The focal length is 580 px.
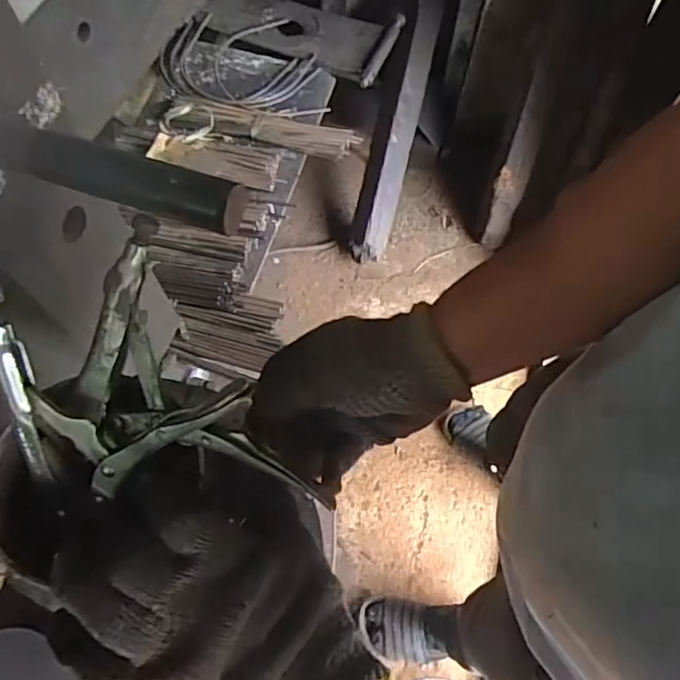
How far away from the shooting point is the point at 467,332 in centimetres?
34.6

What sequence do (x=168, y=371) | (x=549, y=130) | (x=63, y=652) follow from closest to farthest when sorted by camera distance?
(x=63, y=652)
(x=168, y=371)
(x=549, y=130)

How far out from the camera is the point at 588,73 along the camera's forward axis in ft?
3.94

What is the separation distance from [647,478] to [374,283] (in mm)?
1172

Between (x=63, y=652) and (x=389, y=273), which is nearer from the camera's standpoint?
(x=63, y=652)

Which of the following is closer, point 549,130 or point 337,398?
point 337,398

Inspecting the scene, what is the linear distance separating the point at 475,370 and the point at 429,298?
1055mm

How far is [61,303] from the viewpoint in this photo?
1.623 ft

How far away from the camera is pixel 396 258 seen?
1.40m

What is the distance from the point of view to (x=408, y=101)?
1230 millimetres

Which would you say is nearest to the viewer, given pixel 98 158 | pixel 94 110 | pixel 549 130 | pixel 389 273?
pixel 98 158

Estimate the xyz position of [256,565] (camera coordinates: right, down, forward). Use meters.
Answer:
(-0.041, 0.110, 0.284)

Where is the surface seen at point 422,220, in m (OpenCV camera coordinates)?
(0.211, -0.305, 1.477)

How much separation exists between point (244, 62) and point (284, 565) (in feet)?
3.51

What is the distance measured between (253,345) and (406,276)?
0.63 meters

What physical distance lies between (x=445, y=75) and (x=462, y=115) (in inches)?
4.76

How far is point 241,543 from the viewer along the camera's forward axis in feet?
0.94

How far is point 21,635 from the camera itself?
30.8 centimetres

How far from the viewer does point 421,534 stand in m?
1.19

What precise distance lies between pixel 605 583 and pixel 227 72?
112.2 centimetres

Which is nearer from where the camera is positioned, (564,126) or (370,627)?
(370,627)

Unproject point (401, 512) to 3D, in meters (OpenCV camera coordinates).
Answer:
(0.127, 0.357, 1.199)

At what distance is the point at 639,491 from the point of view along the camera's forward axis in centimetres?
24.1
